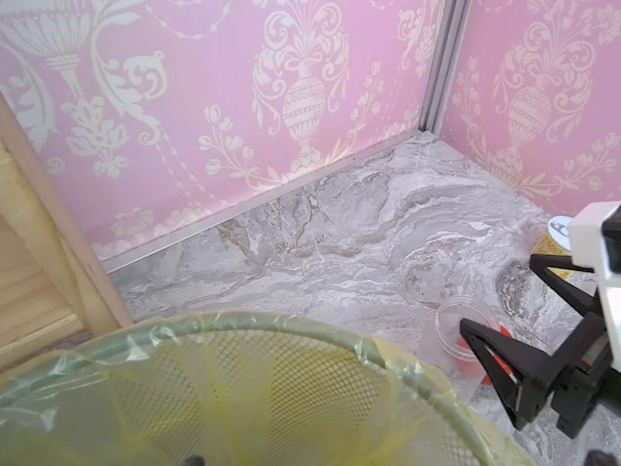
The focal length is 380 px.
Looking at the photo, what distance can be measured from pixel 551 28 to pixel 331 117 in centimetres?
39.0

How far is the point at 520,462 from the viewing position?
13.6 centimetres

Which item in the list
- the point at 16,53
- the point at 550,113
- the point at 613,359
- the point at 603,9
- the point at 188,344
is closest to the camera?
the point at 188,344

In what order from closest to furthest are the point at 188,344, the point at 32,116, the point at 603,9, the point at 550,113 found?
the point at 188,344, the point at 32,116, the point at 603,9, the point at 550,113

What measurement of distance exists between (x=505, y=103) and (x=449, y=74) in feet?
0.442

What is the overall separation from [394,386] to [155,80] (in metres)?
0.452

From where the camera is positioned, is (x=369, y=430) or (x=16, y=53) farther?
(x=16, y=53)

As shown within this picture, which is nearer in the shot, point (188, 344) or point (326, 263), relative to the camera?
point (188, 344)

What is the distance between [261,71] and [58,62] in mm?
217

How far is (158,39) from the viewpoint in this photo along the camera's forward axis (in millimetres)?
470

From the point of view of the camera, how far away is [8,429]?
153 mm

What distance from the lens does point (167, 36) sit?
18.62 inches

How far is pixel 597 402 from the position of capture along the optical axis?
0.681 feet

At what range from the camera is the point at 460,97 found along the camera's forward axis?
0.763 metres

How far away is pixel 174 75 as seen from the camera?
498 mm

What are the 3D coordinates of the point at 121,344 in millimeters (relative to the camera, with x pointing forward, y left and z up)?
(168, 71, -42)

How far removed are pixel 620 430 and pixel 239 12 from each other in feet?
2.140

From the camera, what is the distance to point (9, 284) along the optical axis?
263mm

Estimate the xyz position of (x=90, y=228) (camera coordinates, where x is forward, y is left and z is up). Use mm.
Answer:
(550, 263, 3)

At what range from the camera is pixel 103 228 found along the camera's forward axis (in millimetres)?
560

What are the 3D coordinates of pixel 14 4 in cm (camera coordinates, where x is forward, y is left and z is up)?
(39.9, 24.1, 17.9)

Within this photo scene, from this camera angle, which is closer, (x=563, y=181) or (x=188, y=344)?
(x=188, y=344)

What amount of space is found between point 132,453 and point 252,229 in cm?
42.1
